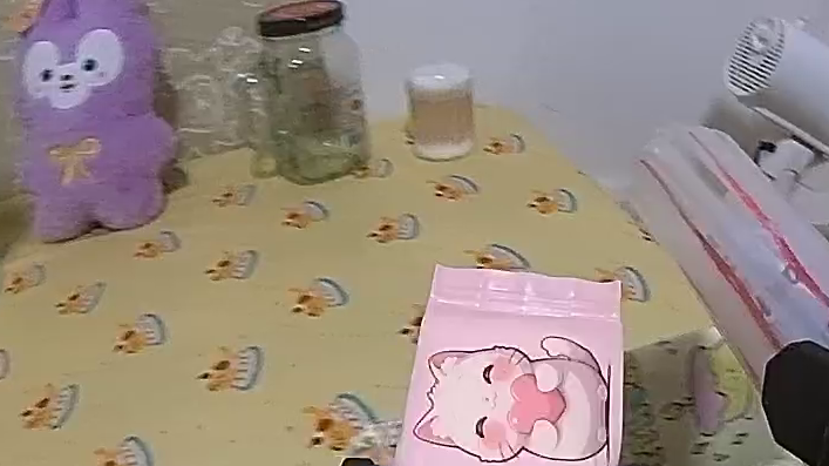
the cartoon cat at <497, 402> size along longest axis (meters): 0.032
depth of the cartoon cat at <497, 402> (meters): 0.128
